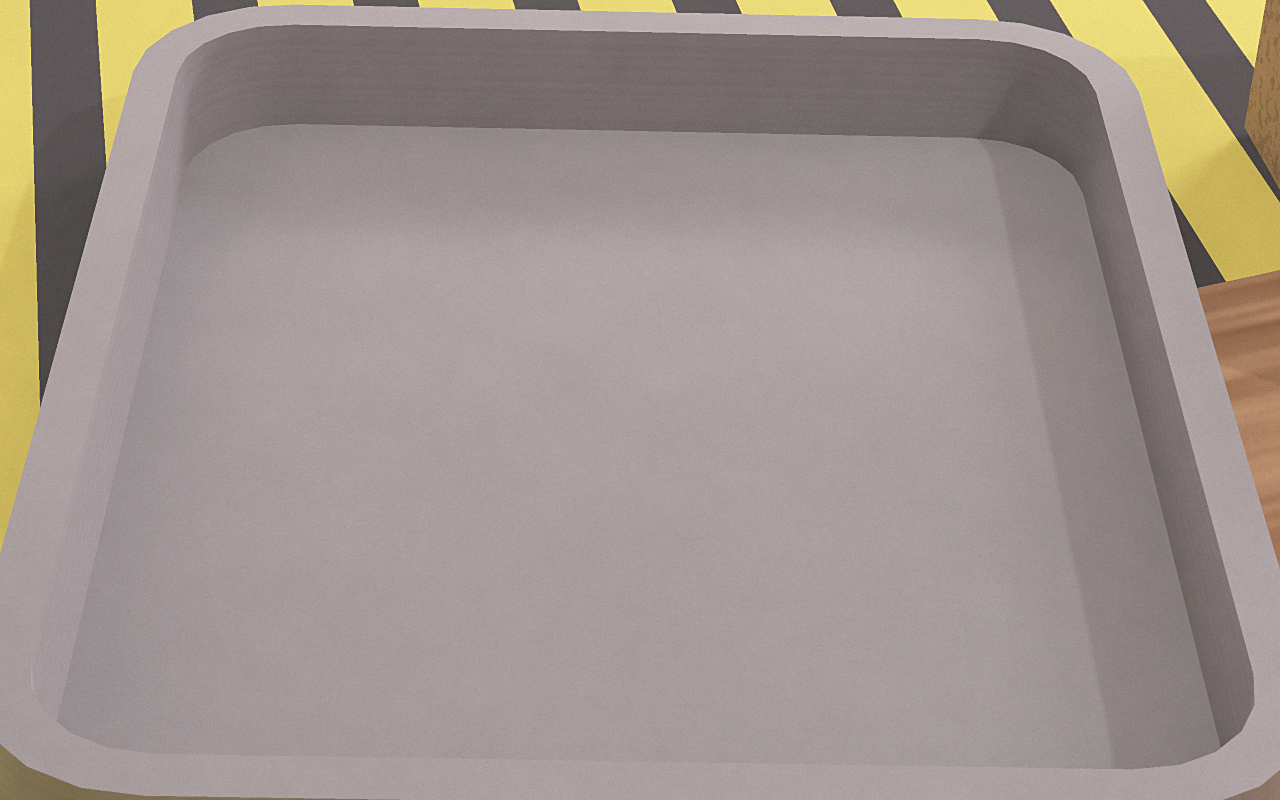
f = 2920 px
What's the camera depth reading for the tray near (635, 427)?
~45.0 centimeters
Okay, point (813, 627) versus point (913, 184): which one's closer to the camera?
point (813, 627)
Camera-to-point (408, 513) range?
~43.1 centimeters
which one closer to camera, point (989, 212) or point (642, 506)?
point (642, 506)
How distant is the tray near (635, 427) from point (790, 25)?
~10.0 centimeters
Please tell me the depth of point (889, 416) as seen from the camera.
~45.4 centimeters
